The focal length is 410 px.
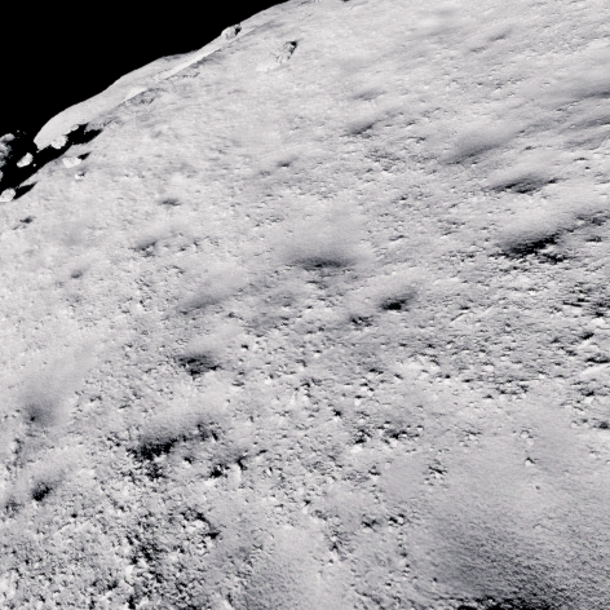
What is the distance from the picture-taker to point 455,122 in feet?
20.6

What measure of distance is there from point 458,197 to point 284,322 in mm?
2555

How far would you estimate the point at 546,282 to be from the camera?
3.57 metres

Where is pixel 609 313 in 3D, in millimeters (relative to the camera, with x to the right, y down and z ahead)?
(2304, 72, 3110)

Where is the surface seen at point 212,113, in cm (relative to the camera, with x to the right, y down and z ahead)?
(-213, -439, 994)

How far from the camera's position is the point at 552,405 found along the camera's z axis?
278 centimetres

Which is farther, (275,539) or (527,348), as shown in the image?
(527,348)

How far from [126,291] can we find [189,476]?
3.86m

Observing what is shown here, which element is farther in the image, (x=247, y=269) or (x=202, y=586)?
(x=247, y=269)

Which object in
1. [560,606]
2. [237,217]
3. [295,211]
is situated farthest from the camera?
[237,217]

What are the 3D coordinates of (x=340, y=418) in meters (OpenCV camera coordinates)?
(0.30, 0.96, 3.40)

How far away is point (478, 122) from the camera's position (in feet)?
19.9

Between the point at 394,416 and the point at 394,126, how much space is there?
526 cm

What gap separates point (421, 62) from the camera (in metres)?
7.76

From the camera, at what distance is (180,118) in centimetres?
1040

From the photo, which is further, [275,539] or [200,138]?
[200,138]

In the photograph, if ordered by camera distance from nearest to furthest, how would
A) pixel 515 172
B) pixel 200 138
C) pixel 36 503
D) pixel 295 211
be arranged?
pixel 36 503 < pixel 515 172 < pixel 295 211 < pixel 200 138

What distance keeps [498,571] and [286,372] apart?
7.80 ft

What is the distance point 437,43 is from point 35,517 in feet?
31.1

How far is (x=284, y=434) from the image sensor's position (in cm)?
351

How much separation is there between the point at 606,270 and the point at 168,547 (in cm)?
419

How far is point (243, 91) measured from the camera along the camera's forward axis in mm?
10200

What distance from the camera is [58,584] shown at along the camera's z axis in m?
3.32
